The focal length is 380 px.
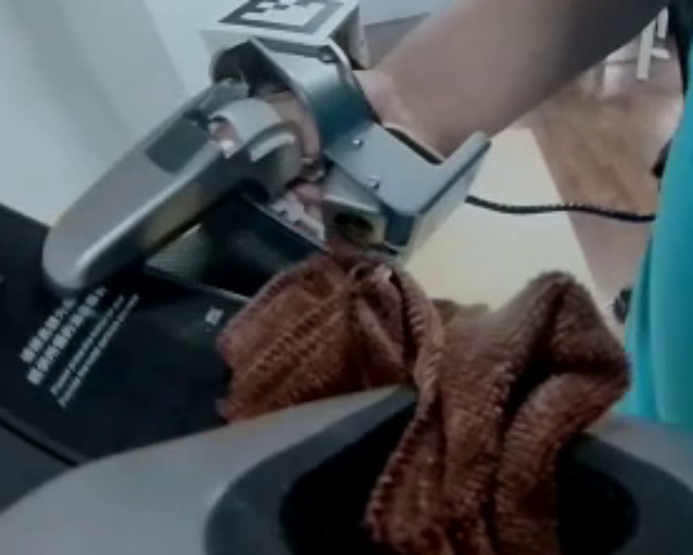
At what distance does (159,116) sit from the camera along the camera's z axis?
917 millimetres

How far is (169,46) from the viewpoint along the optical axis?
798 millimetres

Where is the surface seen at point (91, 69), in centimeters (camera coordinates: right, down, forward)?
(-66.9, -48.6, 81.3)

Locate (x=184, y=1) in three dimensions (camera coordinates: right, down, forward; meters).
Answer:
(-0.457, -0.686, 0.819)

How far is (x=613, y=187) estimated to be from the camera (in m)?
1.841

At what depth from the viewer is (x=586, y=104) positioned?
231.7 cm

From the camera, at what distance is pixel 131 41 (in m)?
0.757

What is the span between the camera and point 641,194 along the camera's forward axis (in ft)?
5.765

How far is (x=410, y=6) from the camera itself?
4142 mm

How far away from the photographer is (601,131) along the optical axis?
2.119 m

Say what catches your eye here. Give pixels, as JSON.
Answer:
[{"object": "brown knitted cloth", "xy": [463, 413]}]
